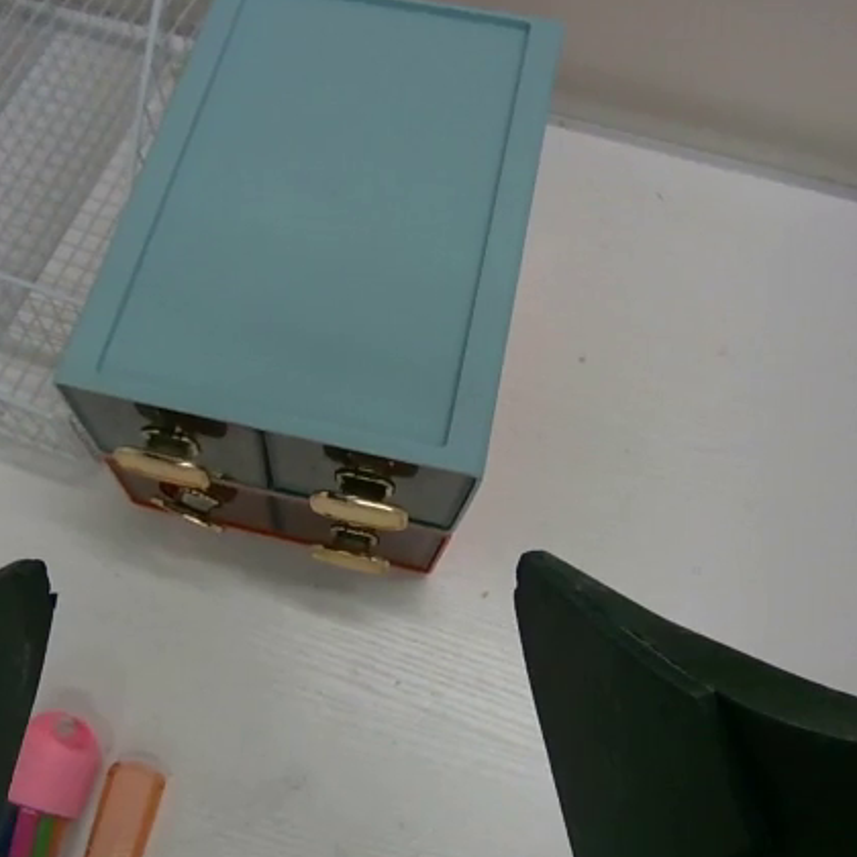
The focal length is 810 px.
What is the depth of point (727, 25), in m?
0.467
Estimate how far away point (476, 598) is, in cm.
41.8
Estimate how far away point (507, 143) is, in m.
0.339
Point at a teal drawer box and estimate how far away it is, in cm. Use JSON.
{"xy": [327, 239], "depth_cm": 32.5}
